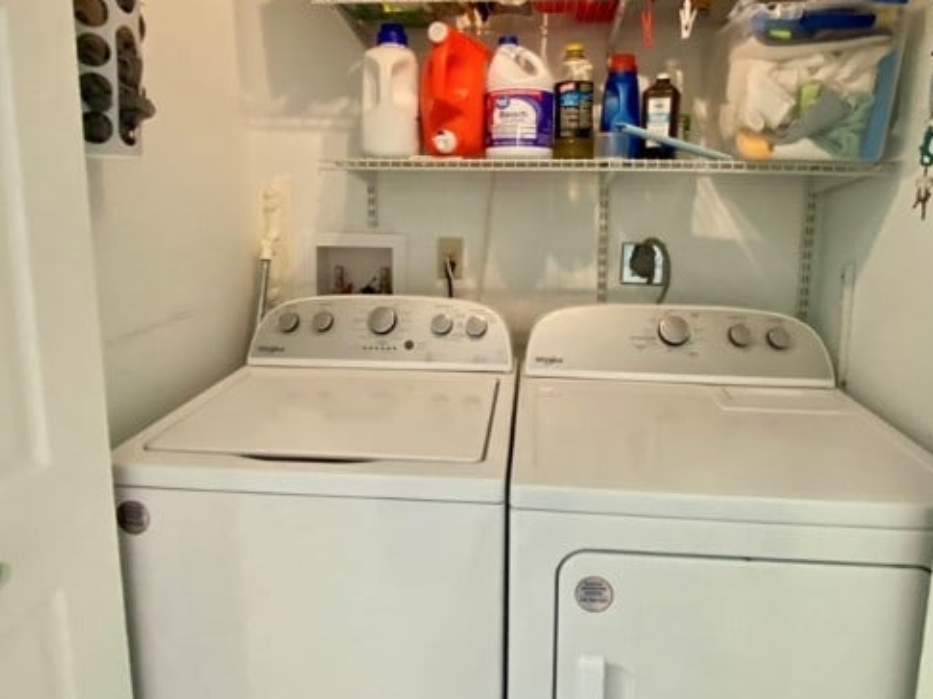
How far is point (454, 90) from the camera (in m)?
1.690
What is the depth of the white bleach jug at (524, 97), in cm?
162.5
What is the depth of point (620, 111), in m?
1.659
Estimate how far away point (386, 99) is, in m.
1.679
